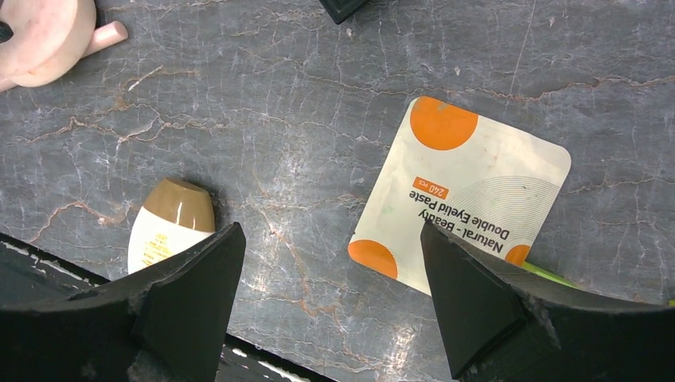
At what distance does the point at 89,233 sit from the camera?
27.1 cm

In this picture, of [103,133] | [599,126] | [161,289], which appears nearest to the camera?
[161,289]

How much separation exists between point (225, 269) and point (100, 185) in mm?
208

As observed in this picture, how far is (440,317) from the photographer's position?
123 mm

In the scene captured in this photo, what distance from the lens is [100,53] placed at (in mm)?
263

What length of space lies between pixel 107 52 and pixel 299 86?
0.16 m

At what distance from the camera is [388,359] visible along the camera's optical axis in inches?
8.84

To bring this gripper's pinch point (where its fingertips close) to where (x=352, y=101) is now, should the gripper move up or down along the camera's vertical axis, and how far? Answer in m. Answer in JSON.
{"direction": "up", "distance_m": 0.076}

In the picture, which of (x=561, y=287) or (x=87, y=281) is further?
(x=87, y=281)

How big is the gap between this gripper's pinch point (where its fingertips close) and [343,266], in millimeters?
86

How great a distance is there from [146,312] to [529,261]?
0.20 metres

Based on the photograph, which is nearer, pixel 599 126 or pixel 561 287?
pixel 561 287

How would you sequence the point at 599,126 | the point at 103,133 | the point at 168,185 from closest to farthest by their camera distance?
the point at 599,126
the point at 168,185
the point at 103,133

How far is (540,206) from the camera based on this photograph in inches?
7.87

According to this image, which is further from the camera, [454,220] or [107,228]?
[107,228]

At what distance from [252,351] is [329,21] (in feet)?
0.77

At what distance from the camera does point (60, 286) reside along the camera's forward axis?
0.28m

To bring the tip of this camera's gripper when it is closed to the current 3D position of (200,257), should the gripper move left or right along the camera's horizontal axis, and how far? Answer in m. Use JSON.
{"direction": "left", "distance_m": 0.039}

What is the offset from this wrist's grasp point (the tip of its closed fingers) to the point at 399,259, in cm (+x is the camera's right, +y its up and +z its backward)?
(4.2, -2.6, -6.9)

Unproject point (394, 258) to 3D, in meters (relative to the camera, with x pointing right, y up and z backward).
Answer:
(0.037, -0.042, -0.219)

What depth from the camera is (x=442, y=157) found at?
211 mm

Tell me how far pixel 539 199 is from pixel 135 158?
27.9cm

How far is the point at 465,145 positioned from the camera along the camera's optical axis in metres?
0.21

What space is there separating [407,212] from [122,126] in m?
0.22

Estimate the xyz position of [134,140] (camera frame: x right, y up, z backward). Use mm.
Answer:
(-152, 39, -259)

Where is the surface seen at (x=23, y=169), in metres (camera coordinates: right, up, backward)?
(-0.259, 0.018, -0.283)

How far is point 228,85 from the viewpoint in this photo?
0.791 feet
